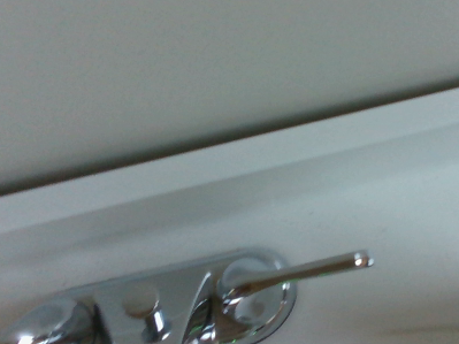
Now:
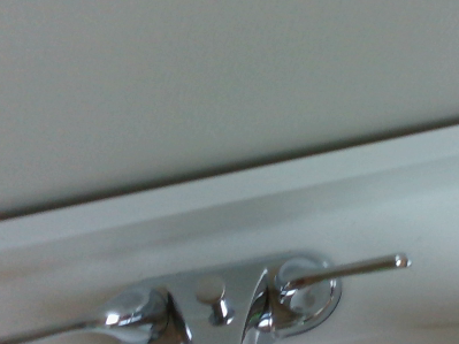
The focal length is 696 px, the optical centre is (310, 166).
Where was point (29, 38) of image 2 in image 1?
out of view
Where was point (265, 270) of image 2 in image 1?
[208, 274]
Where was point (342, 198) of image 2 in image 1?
[294, 189]
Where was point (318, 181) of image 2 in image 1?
[263, 171]
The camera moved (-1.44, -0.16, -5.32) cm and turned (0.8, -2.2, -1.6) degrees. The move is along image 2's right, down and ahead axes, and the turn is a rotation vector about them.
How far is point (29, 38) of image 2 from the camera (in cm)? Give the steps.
Match in image 1: out of view, so can't triangulate
Depth ≈ 28.5 cm
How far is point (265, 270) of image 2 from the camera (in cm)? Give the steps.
Match in image 1: (208, 274)
Lens distortion: small
Corrected for the turn = (208, 274) rotated by (-0.8, 2.2, 1.6) degrees = (232, 281)
Parallax in x = 232 - 265 = -33 px
Pixels from centre = 232 - 310 = -78 px
Depth = (focal length · move right - pixels from centre · move ahead) / parallax = (696 · (-1.44) - (-78) · (-5.32)) / (-33) = (-1002.24 - 414.96) / (-33) = -1417.2 / (-33) = 42.9 cm
